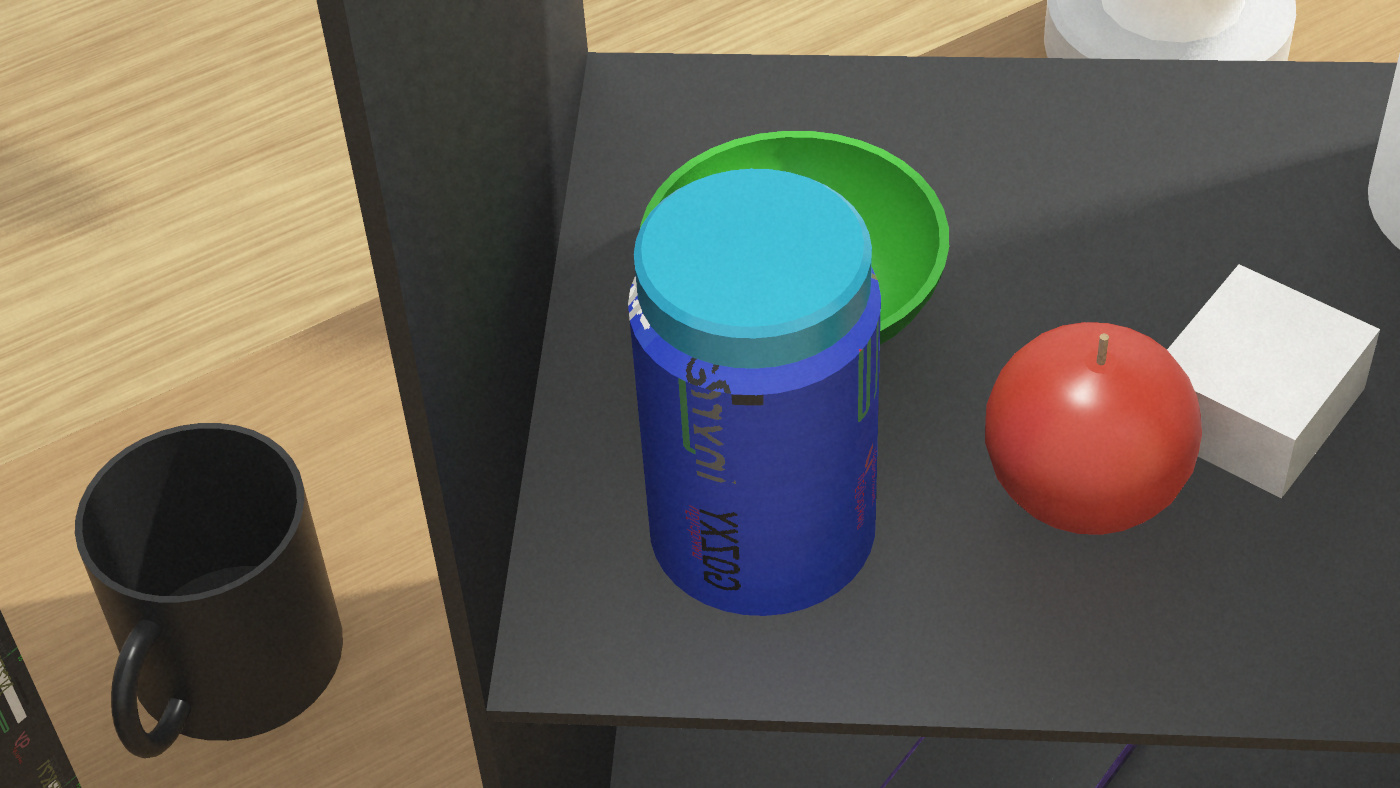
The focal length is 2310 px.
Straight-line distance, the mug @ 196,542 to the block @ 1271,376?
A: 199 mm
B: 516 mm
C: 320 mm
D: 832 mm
B
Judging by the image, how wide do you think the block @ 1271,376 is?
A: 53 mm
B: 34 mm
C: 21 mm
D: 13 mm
A
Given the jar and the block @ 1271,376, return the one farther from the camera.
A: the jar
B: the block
B
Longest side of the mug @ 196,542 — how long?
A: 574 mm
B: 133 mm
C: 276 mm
B
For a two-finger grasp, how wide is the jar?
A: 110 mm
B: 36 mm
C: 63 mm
C
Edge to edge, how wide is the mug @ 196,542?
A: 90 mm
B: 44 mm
A
